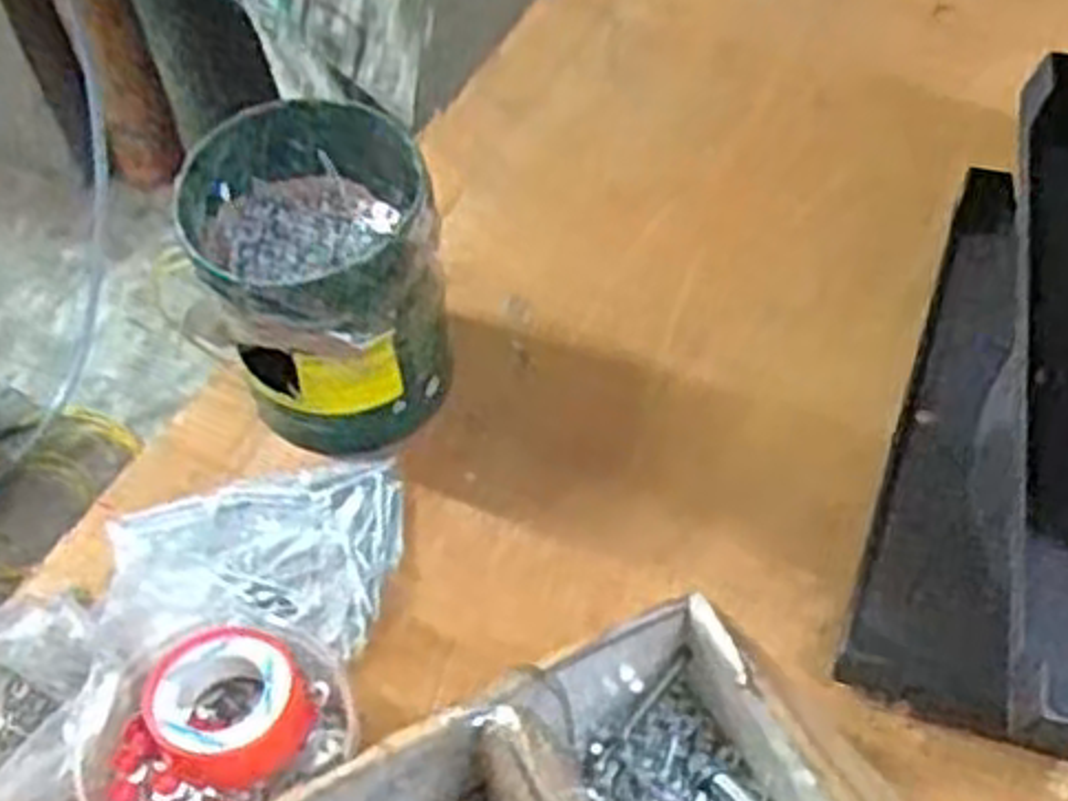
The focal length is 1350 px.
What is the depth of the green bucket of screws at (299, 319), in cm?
64.9
